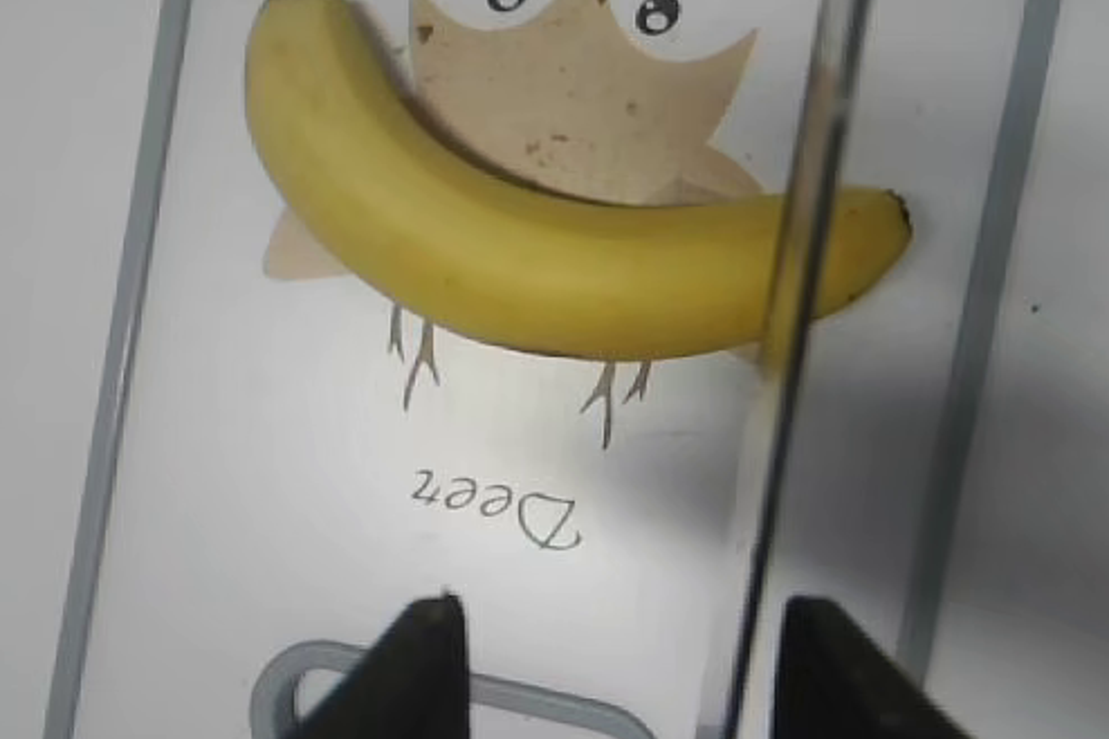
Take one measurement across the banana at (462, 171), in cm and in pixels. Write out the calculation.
Actual span ≈ 14.1 cm
Edges: (247, 40), (743, 344)
Span in pixels = √((743 - 247)² + (344 - 40)²) = 582 px
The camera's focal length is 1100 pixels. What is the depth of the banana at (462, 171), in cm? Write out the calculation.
Depth = focal length · actual span / span in pixels = 1100 · 14.1 / 582 = 26.6 cm
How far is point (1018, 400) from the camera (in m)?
0.273
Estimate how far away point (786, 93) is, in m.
0.274
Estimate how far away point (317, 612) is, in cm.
29.3
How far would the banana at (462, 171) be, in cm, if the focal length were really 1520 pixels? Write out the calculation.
Depth = focal length · actual span / span in pixels = 1520 · 14.1 / 582 = 36.8 cm
